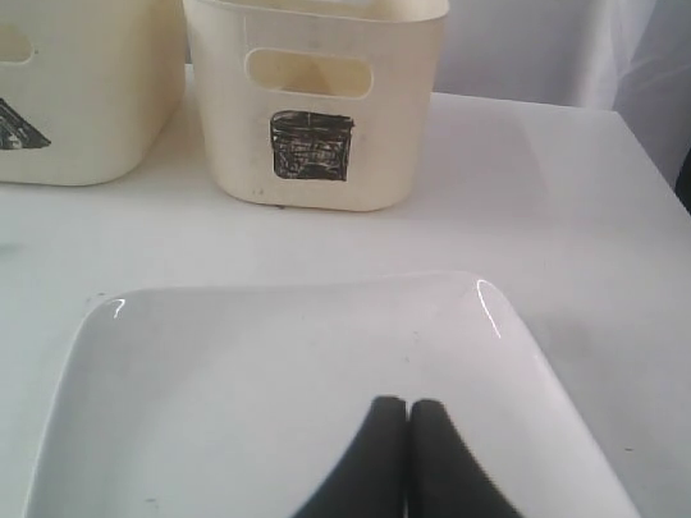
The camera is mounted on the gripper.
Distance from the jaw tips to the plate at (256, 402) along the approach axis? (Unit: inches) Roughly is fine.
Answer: Close to 8in.
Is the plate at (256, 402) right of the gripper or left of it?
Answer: Left for the plate at (256, 402).
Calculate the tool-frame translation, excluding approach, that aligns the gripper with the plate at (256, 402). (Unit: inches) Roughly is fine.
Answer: Shift 3in to the left and 4in down.
